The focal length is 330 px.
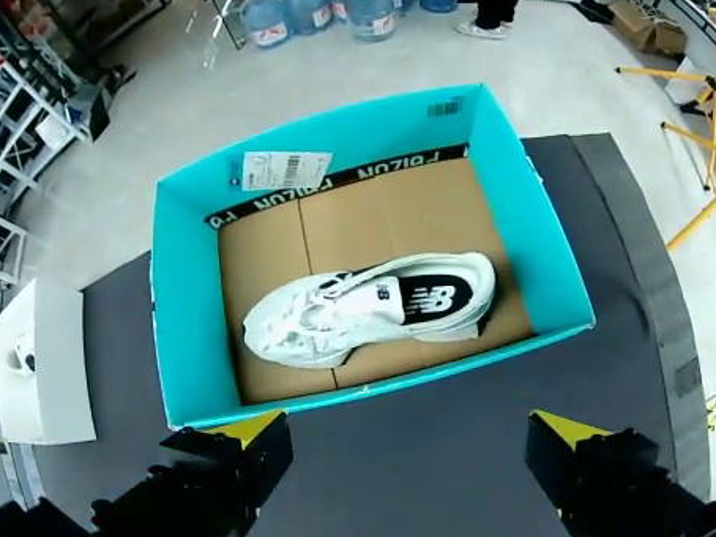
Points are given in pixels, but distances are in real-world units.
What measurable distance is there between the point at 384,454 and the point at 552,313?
0.258 meters

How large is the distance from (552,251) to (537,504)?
0.324 m

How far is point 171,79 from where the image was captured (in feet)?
6.701

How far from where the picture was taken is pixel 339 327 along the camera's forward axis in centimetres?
32.1

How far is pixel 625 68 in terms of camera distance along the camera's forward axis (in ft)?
4.327

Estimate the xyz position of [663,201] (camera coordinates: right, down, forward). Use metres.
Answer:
(1.472, -0.382, 1.093)

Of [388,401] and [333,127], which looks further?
[388,401]

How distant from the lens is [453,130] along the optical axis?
386mm

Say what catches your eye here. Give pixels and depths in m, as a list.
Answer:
- white shoe [363,310]: 0.316 m
- teal box [190,335]: 0.346 m

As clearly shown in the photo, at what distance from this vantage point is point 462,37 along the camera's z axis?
1612mm

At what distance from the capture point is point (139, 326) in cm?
48.1

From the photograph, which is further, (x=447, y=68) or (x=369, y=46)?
(x=369, y=46)

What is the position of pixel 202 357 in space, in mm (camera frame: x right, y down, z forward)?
(-189, 100, 355)

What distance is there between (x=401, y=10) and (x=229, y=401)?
96.89 inches

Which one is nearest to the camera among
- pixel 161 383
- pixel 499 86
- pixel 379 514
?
pixel 161 383

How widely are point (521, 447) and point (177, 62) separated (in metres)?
3.235

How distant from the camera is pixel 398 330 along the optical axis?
12.33 inches

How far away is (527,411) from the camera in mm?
340
